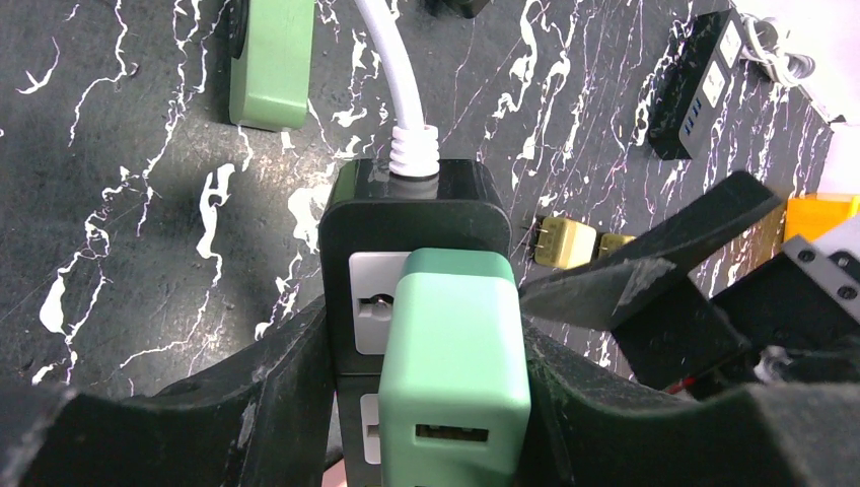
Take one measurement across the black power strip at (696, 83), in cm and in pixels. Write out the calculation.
Actual size ≈ 5.4 cm
Edges: (675, 76), (723, 93)
Size in the image = √((723 − 675)² + (93 − 76)²) = 51 px
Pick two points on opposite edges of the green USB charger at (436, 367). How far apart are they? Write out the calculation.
Actual size ≈ 2.7 cm
Edges: (382, 367), (525, 367)
Size in the image = 525 − 382 = 143 px
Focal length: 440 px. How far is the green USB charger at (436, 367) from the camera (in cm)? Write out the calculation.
Depth = focal length × actual size ÷ size in the image = 440 × 2.7 ÷ 143 = 8.3 cm
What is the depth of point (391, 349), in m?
0.09
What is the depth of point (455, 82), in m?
0.31
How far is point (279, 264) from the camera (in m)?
0.26
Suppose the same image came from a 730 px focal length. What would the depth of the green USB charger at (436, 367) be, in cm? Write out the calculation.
Depth = focal length × actual size ÷ size in the image = 730 × 2.7 ÷ 143 = 13.8 cm
